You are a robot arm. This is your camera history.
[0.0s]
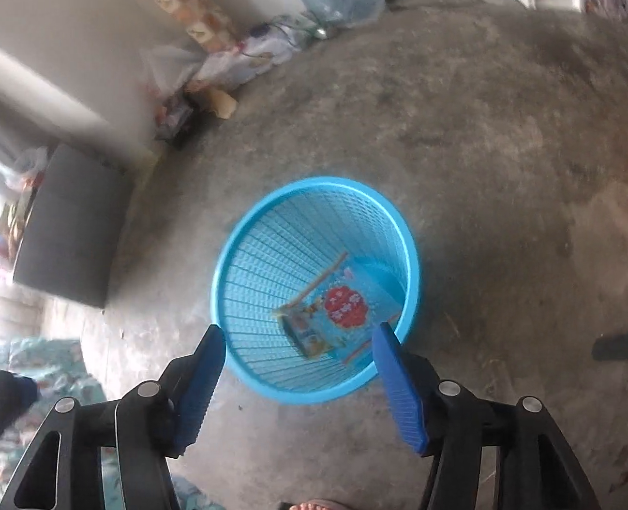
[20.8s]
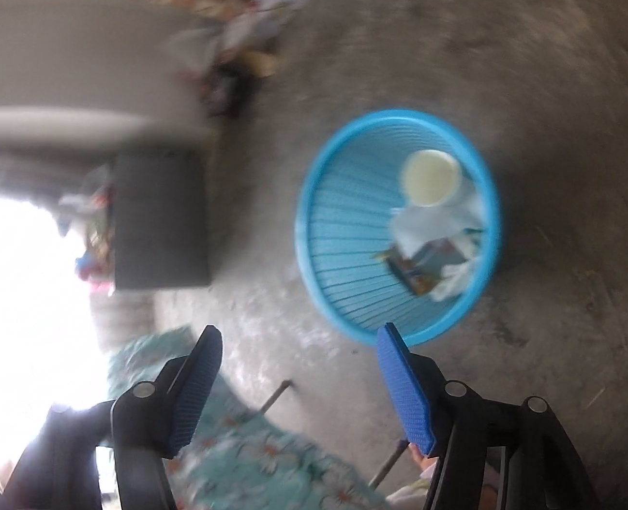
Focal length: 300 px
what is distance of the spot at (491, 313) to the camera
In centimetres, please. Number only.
38.7
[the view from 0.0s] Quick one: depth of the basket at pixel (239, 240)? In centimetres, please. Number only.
41.6
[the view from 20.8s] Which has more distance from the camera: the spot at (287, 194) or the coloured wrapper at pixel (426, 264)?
spot at (287, 194)
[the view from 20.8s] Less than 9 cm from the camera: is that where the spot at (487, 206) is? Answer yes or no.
no
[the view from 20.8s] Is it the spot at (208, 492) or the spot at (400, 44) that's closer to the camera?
spot at (208, 492)
